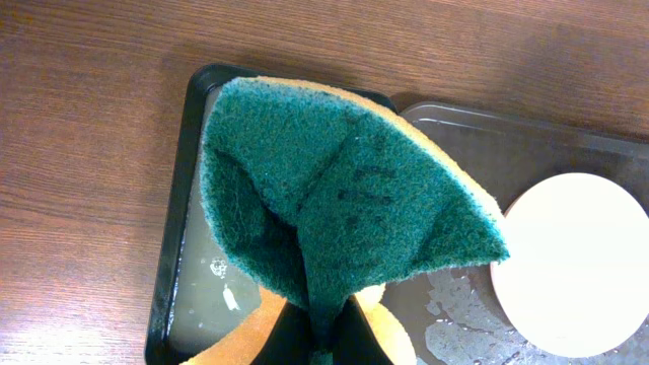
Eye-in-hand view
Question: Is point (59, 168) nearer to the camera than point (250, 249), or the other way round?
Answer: Looks like point (250, 249).

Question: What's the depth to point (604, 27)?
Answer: I'd say 37.7 centimetres.

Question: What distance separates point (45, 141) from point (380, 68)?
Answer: It's about 33.0 centimetres.

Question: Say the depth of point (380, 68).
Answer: Looks like 34.3 centimetres.

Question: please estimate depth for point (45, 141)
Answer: It's 30.1 centimetres away.

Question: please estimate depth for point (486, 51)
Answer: 35.8 centimetres or so.

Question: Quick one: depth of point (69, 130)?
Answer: I'd estimate 30.4 centimetres.

